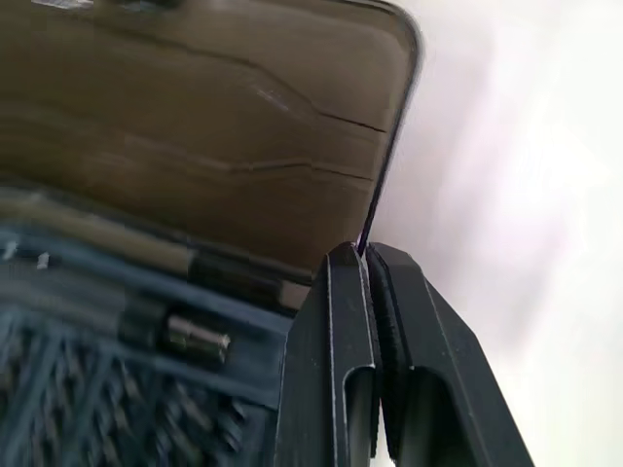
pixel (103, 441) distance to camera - 112 mm.
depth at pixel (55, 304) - 108 mm.
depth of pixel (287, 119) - 109 mm.
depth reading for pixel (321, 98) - 109 mm.
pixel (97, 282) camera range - 109 mm.
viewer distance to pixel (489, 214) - 122 mm.
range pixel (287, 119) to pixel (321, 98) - 11 mm.
